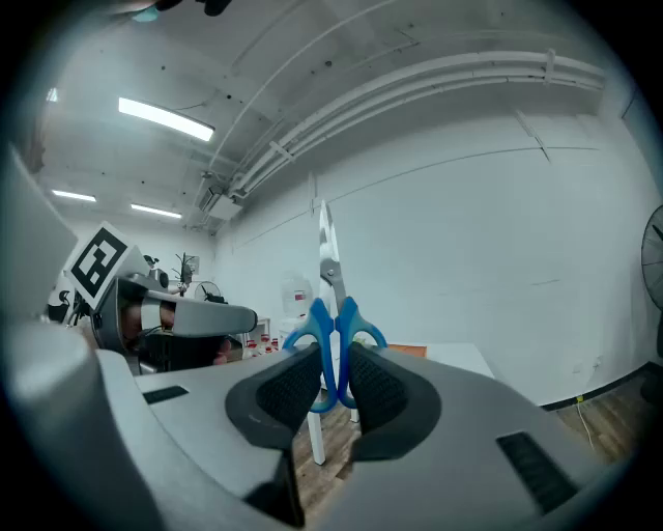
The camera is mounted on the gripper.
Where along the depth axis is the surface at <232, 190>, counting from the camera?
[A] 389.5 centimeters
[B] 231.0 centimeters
B
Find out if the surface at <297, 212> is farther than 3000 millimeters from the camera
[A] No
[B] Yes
A
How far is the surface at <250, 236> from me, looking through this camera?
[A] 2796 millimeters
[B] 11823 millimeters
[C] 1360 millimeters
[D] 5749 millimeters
A
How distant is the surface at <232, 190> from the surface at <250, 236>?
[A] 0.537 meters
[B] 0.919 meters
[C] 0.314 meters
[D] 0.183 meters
B
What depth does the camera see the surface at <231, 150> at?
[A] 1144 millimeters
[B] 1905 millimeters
B
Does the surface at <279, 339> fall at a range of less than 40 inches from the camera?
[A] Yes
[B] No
B
